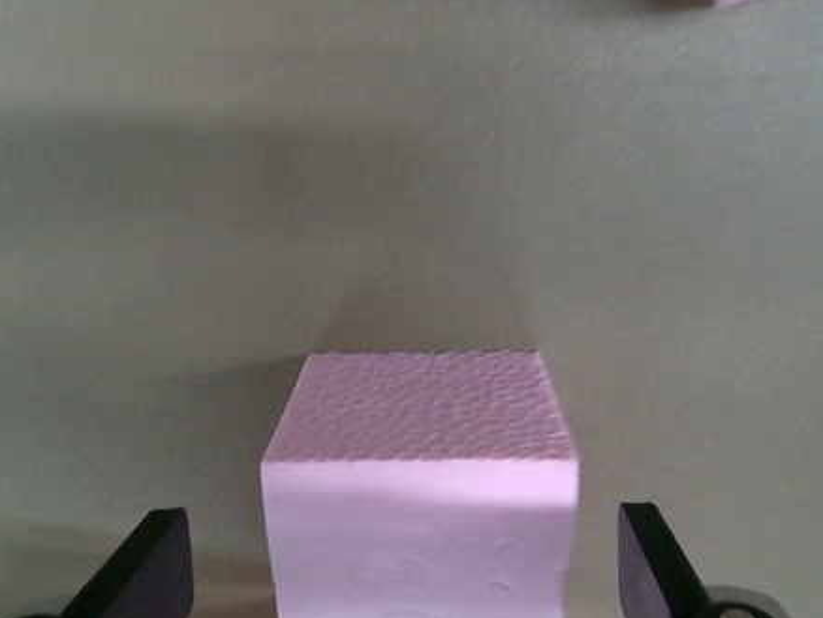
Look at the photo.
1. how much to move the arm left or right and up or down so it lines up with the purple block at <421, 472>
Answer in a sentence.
I'd say 0.005 m right and 0.025 m up.
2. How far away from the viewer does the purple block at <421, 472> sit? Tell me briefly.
Looks like 0.128 m.
